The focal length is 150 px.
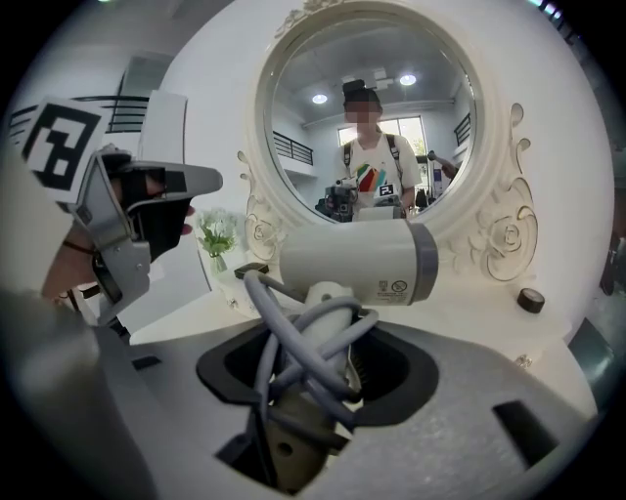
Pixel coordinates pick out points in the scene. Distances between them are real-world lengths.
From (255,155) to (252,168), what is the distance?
1.25 inches

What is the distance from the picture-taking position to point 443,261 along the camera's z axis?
21.1 centimetres

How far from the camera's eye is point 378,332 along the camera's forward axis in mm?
73

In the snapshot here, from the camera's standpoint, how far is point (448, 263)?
20.7 cm

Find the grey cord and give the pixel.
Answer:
(292,336)

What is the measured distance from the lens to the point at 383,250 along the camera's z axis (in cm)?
9.5

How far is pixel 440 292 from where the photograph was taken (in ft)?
0.641

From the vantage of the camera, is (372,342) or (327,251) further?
(327,251)

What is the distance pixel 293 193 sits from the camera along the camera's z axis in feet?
1.089

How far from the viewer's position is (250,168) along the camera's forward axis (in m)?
0.328

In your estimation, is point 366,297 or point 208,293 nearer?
point 366,297

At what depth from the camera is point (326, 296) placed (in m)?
0.098

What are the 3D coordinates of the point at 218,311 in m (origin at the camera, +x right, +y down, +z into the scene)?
(-0.274, 0.185, 0.363)

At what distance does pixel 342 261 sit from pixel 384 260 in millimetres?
29

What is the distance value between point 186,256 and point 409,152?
1329 millimetres

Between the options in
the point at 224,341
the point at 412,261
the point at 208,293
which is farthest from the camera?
the point at 208,293

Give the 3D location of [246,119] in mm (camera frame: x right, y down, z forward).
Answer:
(-171, -328, 289)

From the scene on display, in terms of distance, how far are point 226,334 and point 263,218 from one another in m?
0.340
